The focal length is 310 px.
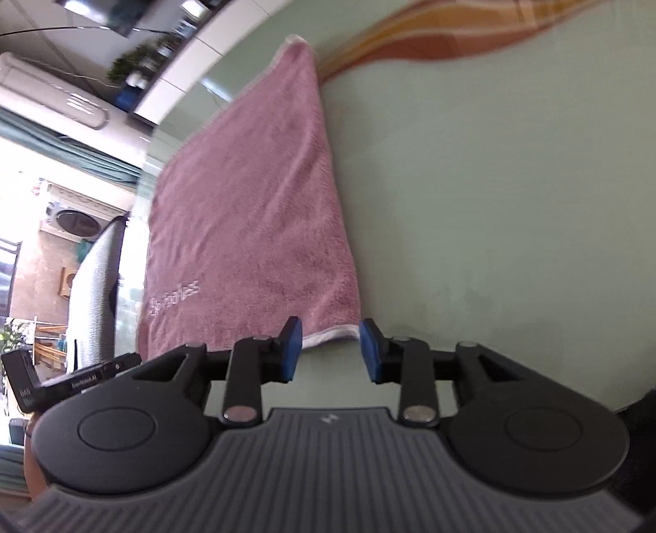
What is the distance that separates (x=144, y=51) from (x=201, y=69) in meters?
0.573

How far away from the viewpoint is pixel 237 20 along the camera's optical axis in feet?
4.024

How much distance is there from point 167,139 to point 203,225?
1.091 feet

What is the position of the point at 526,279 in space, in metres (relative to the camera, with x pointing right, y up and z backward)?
(0.101, -0.010, -0.137)

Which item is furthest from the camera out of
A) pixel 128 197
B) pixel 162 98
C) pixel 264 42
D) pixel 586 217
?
pixel 128 197

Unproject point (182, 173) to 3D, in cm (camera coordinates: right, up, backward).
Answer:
(-20.8, 12.2, -37.8)

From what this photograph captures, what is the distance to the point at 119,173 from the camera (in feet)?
6.643

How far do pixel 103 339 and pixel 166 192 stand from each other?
0.648 meters

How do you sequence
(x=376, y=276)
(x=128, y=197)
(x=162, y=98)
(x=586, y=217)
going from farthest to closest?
(x=128, y=197)
(x=162, y=98)
(x=376, y=276)
(x=586, y=217)

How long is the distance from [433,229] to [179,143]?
460 millimetres

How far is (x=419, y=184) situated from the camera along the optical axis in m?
0.186

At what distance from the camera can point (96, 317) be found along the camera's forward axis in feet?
2.446

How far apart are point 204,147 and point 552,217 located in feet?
1.275

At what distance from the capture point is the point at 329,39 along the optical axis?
11.32 inches

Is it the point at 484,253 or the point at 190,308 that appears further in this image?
the point at 190,308

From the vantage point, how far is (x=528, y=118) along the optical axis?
0.490 ft

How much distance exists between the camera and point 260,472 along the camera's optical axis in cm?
4.2

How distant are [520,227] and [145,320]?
419mm

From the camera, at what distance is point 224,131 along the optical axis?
33.9 centimetres

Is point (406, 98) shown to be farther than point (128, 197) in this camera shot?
No

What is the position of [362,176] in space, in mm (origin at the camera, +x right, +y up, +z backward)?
(22, 61, -215)

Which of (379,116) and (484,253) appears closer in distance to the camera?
(484,253)

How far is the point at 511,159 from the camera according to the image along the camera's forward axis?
0.504 feet
